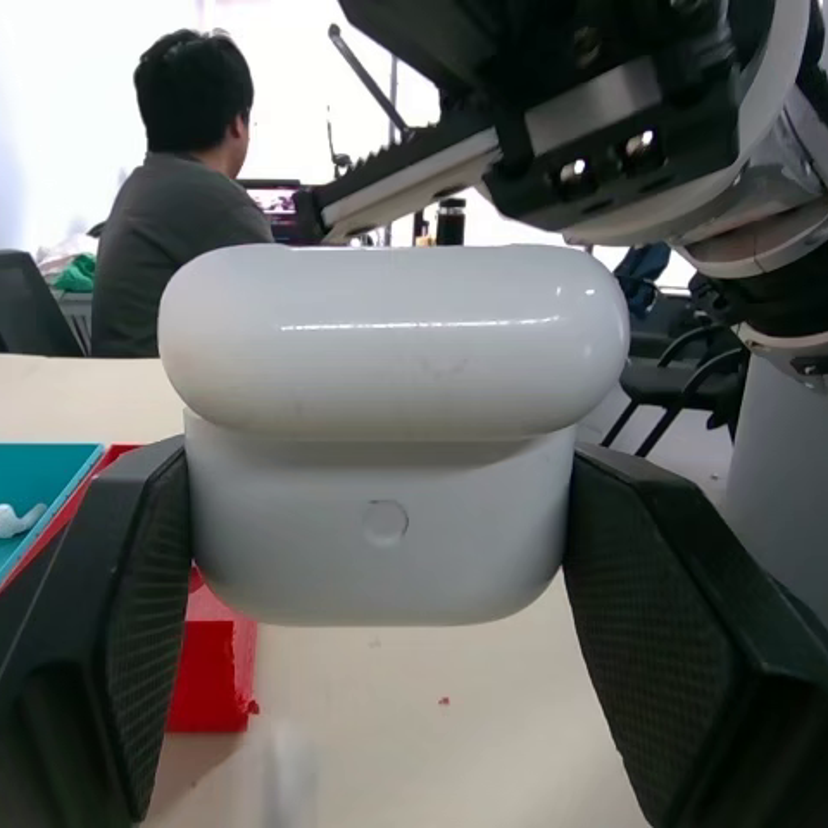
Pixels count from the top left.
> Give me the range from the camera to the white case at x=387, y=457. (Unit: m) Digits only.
0.083
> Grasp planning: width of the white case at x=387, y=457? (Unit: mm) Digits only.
50
